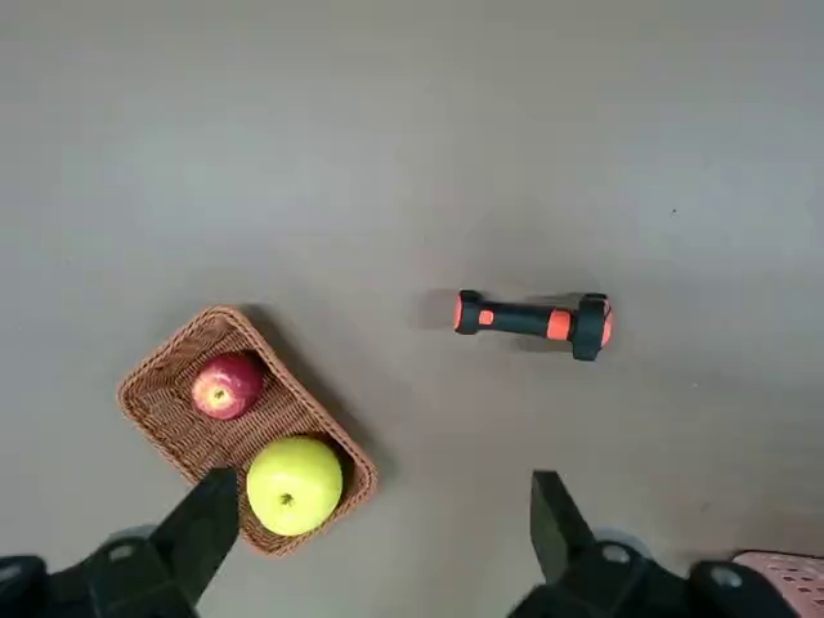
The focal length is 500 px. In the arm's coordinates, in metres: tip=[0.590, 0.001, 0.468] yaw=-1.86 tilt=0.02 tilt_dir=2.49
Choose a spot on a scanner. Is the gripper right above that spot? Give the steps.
Scanner: pixel (532, 321)
Spot straight below the gripper: (416, 301)
Gap right in the picture: about 0.129 m
Gap up in the picture: about -0.013 m
Picture right, in the arm's axes = (cos(yaw), sin(yaw)) = (cos(-1.86), sin(-1.86)) = (-0.285, -0.958)
Picture up, in the arm's axes = (-sin(yaw), cos(yaw)) = (0.958, -0.285)
Move = gap right * picture right + gap up * picture up = 0.129 * (-0.285, -0.958) + (-0.013) * (0.958, -0.285) = (-0.049, -0.120) m
Goal = tip + move = (0.590, 0.001) + (-0.049, -0.120) = (0.541, -0.119) m
Distance to move = sqrt((-0.049)^2 + (-0.120)^2) = 0.130 m
Lined up (within 0.02 m)? 0.130 >= 0.02, so no
